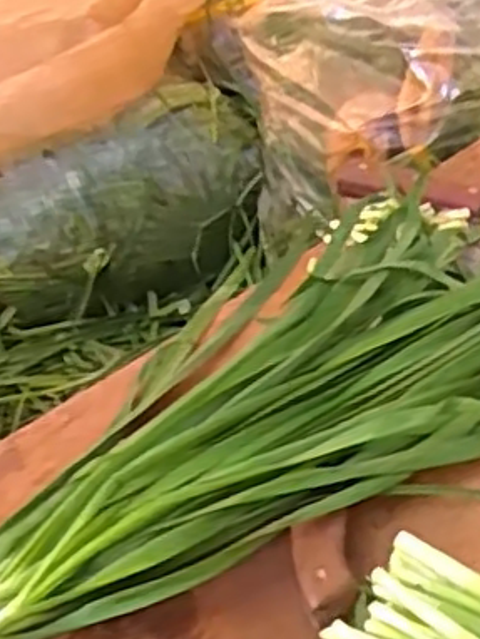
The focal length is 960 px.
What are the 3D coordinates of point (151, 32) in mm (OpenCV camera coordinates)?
(-102, -331, 1113)

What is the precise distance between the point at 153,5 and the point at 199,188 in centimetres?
22.1

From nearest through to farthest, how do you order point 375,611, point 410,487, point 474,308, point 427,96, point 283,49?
point 375,611, point 410,487, point 474,308, point 427,96, point 283,49

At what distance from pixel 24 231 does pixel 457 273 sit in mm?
579

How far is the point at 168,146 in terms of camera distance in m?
1.10

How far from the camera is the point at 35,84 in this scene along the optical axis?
3.506 ft

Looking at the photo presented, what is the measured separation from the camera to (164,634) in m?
0.45

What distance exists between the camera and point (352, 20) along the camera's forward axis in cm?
91.4

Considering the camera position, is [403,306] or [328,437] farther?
[403,306]

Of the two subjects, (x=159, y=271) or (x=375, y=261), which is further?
(x=159, y=271)

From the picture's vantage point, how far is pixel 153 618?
0.46 m

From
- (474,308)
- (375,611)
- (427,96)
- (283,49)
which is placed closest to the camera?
(375,611)

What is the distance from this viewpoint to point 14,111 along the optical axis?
1063mm

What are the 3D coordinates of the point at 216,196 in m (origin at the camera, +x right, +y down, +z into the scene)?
(-0.027, -0.142, 1.113)

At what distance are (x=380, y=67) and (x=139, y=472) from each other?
1.931 ft

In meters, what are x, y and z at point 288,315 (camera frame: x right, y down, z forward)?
(0.030, -0.003, 0.592)

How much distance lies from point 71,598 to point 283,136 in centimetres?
69.1

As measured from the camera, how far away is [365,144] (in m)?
0.90

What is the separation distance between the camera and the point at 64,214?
1.05 metres

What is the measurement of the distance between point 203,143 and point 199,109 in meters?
0.05

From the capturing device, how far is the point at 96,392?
58.1 cm

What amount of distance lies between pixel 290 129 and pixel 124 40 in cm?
23.4

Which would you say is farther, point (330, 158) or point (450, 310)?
point (330, 158)
